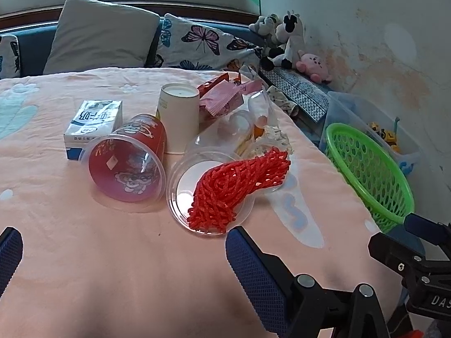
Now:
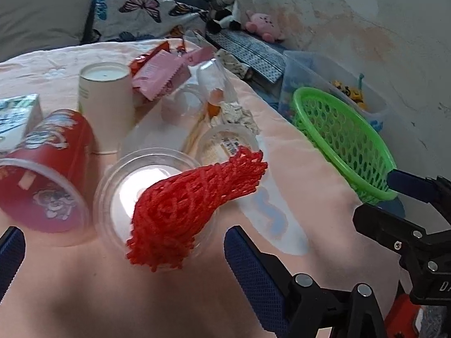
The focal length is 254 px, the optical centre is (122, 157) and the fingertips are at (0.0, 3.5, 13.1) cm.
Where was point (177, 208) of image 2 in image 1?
[229, 180]
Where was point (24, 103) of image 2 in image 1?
[111, 106]
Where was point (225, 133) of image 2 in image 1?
[265, 146]
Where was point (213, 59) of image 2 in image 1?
[261, 91]
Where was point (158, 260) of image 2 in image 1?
[210, 222]
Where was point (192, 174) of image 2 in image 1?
[239, 162]
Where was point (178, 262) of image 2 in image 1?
[224, 225]
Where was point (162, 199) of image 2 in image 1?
[218, 176]
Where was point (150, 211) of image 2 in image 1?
[210, 183]
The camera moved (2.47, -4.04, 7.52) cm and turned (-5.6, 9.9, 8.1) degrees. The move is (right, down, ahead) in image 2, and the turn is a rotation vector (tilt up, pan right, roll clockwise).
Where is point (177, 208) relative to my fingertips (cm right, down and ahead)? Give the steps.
In image 1: (229, 180)
Lens distortion: small
Without the rotation = (229, 180) rotated by (5.6, -9.9, -8.1) degrees = (181, 143)
Shift in y = 143 - 208 = -65 px
Pixels from centre = 143 - 157 = -14 px
Depth = (focal length × move down - pixels from centre × move ahead) / shift = (254 × (-4.04) - (-14) × 7.52) / (-65) = (-1026.16 - (-105.28)) / (-65) = -920.88 / (-65) = 14.2 cm
Right of the camera = (x - centre x) × depth / focal length = (177 - 122) × 14.2 / 254 = 3.1 cm
Down from the camera = (y - centre y) × depth / focal length = (208 - 157) × 14.2 / 254 = 2.9 cm
From the fingertips = (right, down, depth) - fingertips = (3.1, 2.9, 14.2) - (0.0, 3.5, 13.1) = (3.1, -0.6, 1.1) cm
Between the fingers? maybe
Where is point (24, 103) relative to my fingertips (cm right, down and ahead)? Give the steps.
In image 1: (111, 106)
Lens distortion: too large to triangulate
Estimated depth ≈ 28.5 cm
Right of the camera ≈ -11.7 cm
Down from the camera ≈ -6.6 cm
From the fingertips = (right, down, depth) - fingertips = (-11.7, -6.6, 28.5) - (0.0, 3.5, 13.1) = (-11.7, -10.1, 15.4) cm
Between the fingers? no
